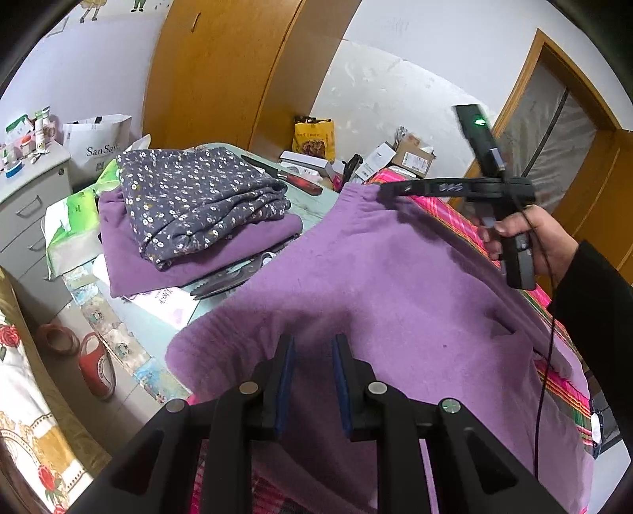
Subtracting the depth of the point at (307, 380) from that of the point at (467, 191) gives 0.083 m.
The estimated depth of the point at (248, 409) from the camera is 0.068 m.
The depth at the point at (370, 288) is 0.176 m.
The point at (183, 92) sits 0.664 m from the camera.
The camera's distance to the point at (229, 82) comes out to 0.642 m.
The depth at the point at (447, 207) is 0.497 m.
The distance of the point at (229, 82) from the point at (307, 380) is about 0.985 m.
